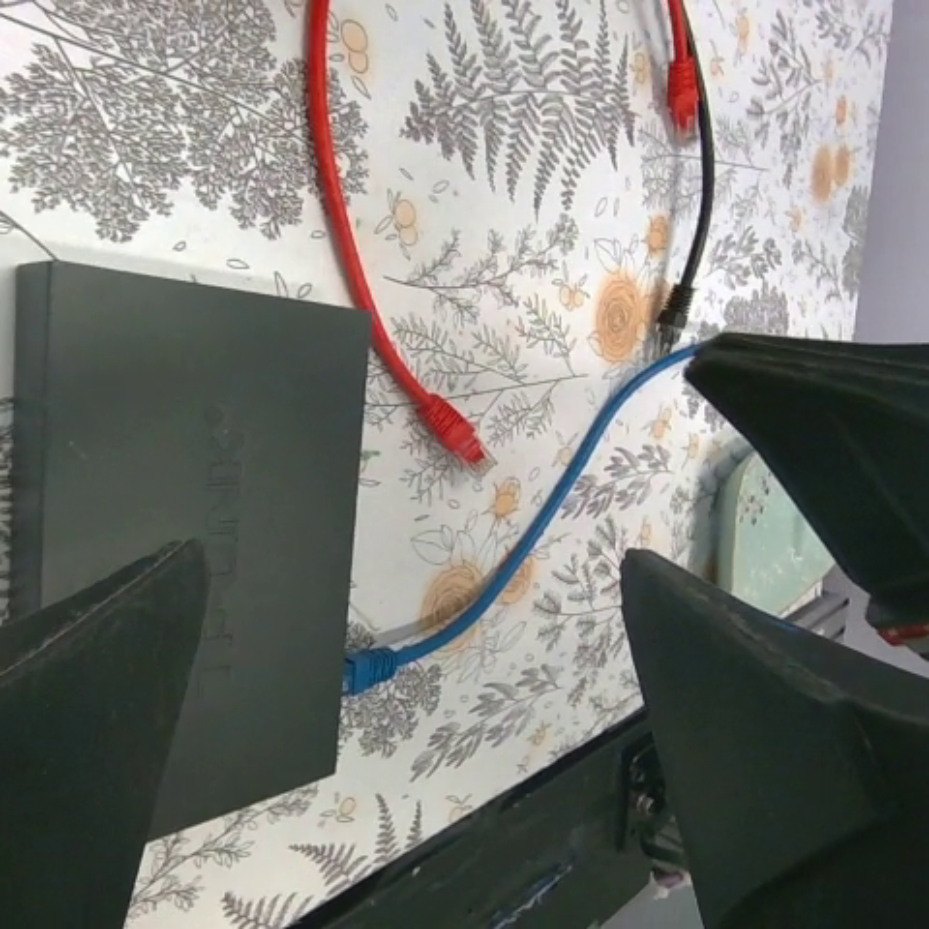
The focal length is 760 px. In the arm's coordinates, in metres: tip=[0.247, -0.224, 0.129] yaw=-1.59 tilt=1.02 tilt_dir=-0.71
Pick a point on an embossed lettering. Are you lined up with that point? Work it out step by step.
Embossed lettering: at (219, 523)
Going straight down, the gripper lands at: (187, 501)
Error right in the image ≈ 0.010 m
Error up in the image ≈ -0.008 m
Image right, in the arm's axes = (cos(yaw), sin(yaw)) = (cos(-1.59), sin(-1.59)) = (-0.019, -1.000)
Image up, in the arm's axes = (-sin(yaw), cos(yaw)) = (1.000, -0.019)
Move = error right × image right + error up × image up = 0.010 × (-0.019, -1.000) + (-0.008) × (1.000, -0.019) = (-0.008, -0.010) m
Target = tip + move = (0.247, -0.224) + (-0.008, -0.010) = (0.239, -0.234) m
Distance to move = √((-0.008)² + (-0.010)²) = 0.013 m
Lined up (within 0.02 m)? 0.013 < 0.02, so yes
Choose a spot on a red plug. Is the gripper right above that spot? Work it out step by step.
Red plug: at (455, 430)
Going straight down, the gripper lands at: (187, 501)
Error right in the image ≈ 0.123 m
Error up in the image ≈ 0.010 m
Image right, in the arm's axes = (cos(yaw), sin(yaw)) = (cos(-1.59), sin(-1.59)) = (-0.019, -1.000)
Image up, in the arm's axes = (-sin(yaw), cos(yaw)) = (1.000, -0.019)
Move = error right × image right + error up × image up = 0.123 × (-0.019, -1.000) + 0.010 × (1.000, -0.019) = (0.008, -0.123) m
Target = tip + move = (0.247, -0.224) + (0.008, -0.123) = (0.255, -0.347) m
Distance to move = √(0.008² + (-0.123)²) = 0.123 m
Lined up (within 0.02 m)? 0.123 ≥ 0.02, so no
